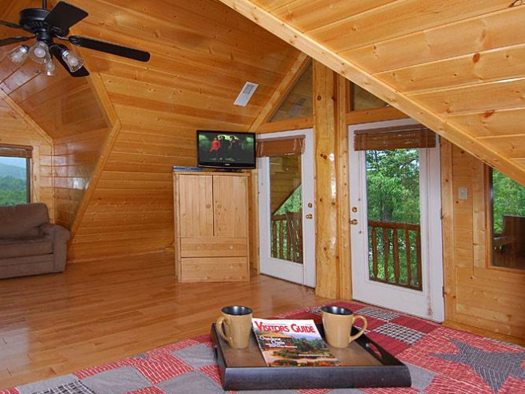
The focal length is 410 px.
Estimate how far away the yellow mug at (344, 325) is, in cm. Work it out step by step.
Edge pixels: (322, 325), (367, 325)
True size ~ 11.5 cm
Apparent size = 367 - 322 = 45 px
Distance = focal length * true size / apparent size = 410 * 11.5 / 45 = 104.8 cm
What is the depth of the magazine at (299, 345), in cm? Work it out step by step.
Edge pixels: (252, 319), (337, 363)
True size ~ 24.2 cm
Apparent size = sqrt((337 - 252)**2 + (363 - 319)**2) = 96 px
Distance = focal length * true size / apparent size = 410 * 24.2 / 96 = 103.4 cm
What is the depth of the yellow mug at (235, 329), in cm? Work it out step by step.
Edge pixels: (234, 305), (234, 348)
True size ~ 10.9 cm
Apparent size = 348 - 305 = 43 px
Distance = focal length * true size / apparent size = 410 * 10.9 / 43 = 103.9 cm
